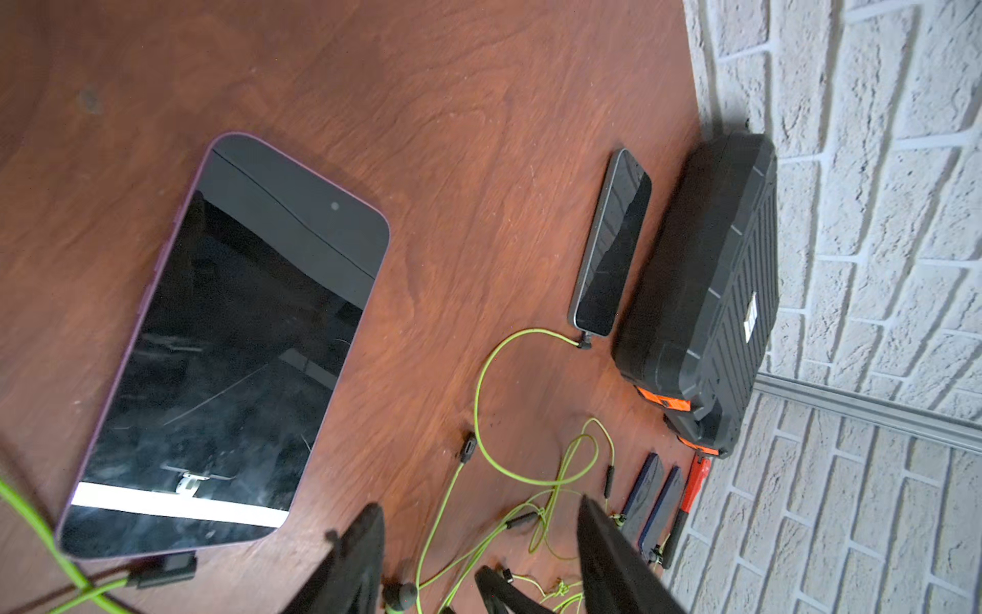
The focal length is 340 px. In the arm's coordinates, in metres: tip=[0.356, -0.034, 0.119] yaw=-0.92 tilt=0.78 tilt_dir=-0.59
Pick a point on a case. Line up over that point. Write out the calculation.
Case: pixel (700, 277)
Going straight down, the gripper lands at: (339, 387)
Offset right in the image ~ 0.321 m
Offset up in the image ~ 0.027 m
Image right, in the arm's axes = (cos(yaw), sin(yaw)) = (cos(-0.92), sin(-0.92)) = (0.606, -0.796)
Image up, in the arm's axes = (-sin(yaw), cos(yaw)) = (0.796, 0.606)
Move = offset right * image right + offset up * image up = 0.321 * (0.606, -0.796) + 0.027 * (0.796, 0.606) = (0.216, -0.239) m
New position = tip + move = (0.356, -0.034) + (0.216, -0.239) = (0.572, -0.273) m
Distance to move = sqrt(0.216**2 + (-0.239)**2) = 0.322 m
Lined up already (within 0.02 m)? 0.322 >= 0.02, so no
